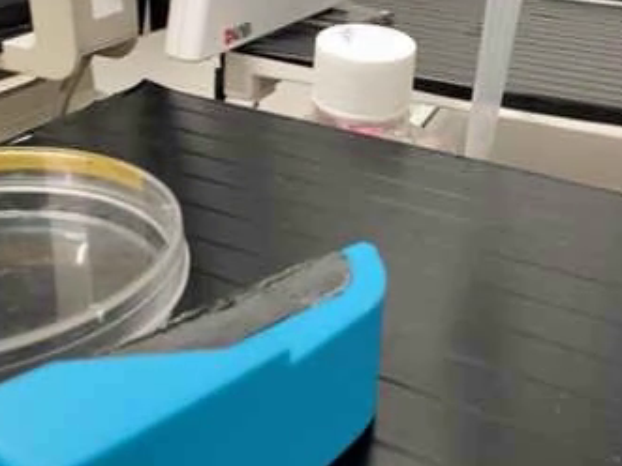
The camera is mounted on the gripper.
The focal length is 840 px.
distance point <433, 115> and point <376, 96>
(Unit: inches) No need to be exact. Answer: 2 in.
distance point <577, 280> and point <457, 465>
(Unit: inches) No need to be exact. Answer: 3 in.
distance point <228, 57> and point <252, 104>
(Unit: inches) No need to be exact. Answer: 1 in.
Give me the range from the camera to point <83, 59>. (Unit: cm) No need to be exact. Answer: 37 cm.
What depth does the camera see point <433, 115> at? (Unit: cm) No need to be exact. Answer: 36 cm.
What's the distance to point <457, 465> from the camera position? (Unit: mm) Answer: 156 mm.
